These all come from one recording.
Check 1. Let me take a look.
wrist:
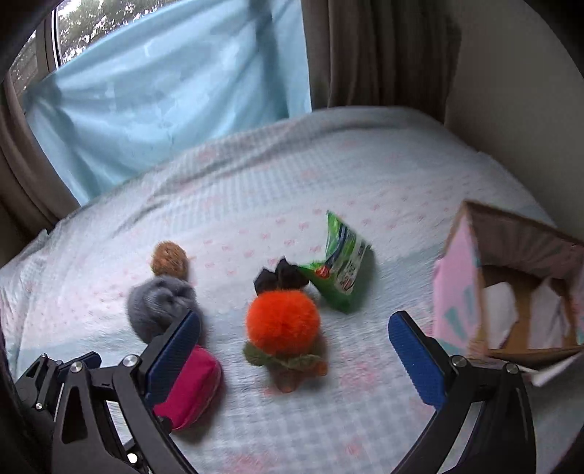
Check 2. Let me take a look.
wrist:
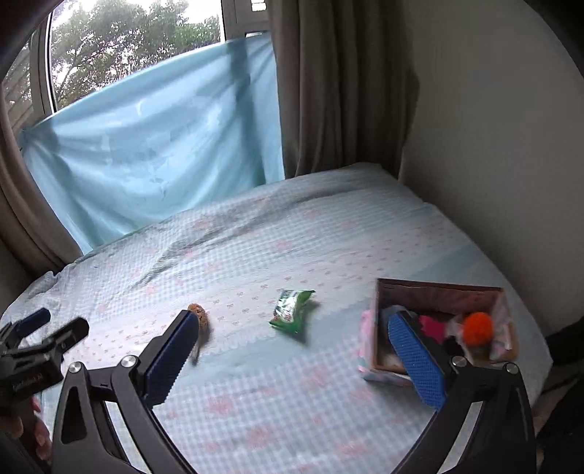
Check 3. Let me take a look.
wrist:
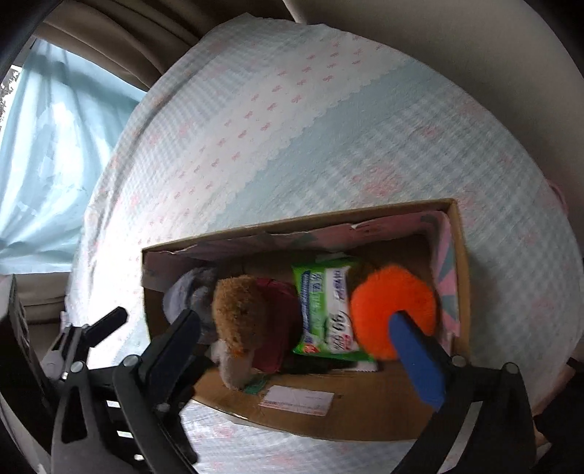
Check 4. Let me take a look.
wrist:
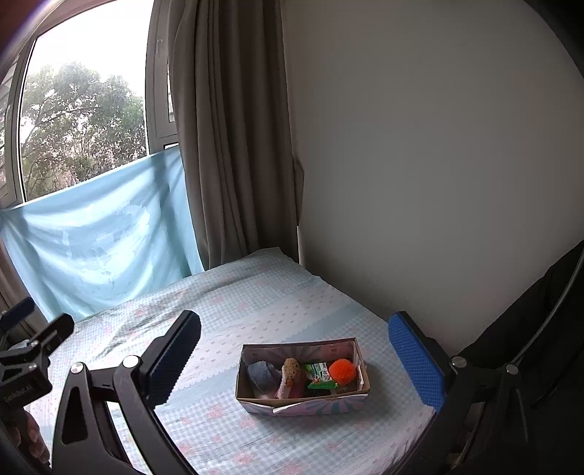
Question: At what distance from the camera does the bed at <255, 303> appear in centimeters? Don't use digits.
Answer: eighty-five centimetres

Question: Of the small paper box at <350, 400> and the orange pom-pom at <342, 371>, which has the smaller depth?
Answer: the small paper box

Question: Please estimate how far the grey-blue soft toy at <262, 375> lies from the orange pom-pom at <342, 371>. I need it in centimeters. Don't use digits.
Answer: twenty centimetres

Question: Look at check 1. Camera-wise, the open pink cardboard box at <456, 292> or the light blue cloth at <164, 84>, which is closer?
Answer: the open pink cardboard box

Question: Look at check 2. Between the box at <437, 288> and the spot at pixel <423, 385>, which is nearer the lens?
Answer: the spot at pixel <423, 385>

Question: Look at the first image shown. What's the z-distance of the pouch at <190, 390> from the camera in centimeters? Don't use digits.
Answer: seventeen centimetres

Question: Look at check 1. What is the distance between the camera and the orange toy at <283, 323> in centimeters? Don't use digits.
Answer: nineteen centimetres

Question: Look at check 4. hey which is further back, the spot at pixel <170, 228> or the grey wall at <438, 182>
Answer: the spot at pixel <170, 228>

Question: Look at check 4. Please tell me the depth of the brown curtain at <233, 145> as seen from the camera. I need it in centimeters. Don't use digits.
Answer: ninety-two centimetres

